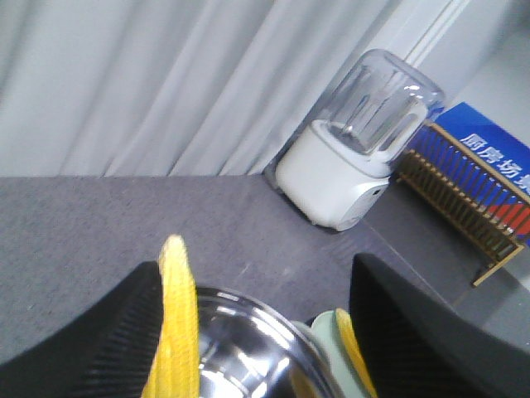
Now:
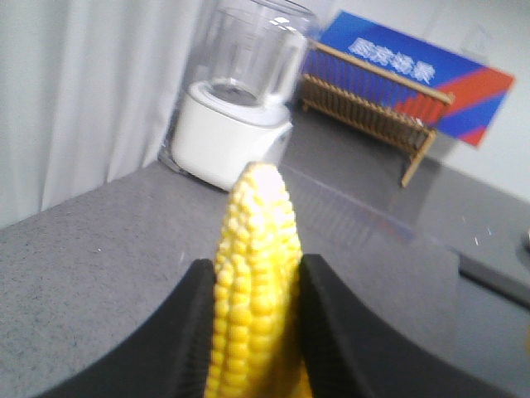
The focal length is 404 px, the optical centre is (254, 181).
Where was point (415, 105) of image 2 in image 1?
[511, 212]
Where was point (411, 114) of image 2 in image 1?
[505, 221]
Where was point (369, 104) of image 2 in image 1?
[464, 196]
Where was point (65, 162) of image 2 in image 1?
[198, 145]
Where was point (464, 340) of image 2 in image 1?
out of view
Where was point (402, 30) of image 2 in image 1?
[519, 139]
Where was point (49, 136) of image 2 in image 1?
[198, 120]
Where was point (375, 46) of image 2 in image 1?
[488, 146]
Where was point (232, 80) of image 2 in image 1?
[349, 127]
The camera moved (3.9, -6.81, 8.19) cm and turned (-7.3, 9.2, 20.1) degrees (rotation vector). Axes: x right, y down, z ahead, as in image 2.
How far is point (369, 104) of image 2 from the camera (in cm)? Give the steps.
Match in image 1: (464, 196)
Lens distortion: small
Without the rotation = (464, 196) rotated by (7.3, -9.2, -20.1) degrees = (375, 87)
Parallax in y = 87 - 104 = -17 px
Pixels from centre = 87 - 181 = -94 px
Depth = (focal length · move down - pixels from centre · move ahead) / parallax = (404 · (-6.81) - (-94) · 8.19) / (-17) = (-2751.24 - (-769.86)) / (-17) = -1981.38 / (-17) = 116.6 cm
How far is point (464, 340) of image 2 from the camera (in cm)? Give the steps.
Match in image 1: out of view, so can't triangulate
Depth by eye ≈ 64.6 cm
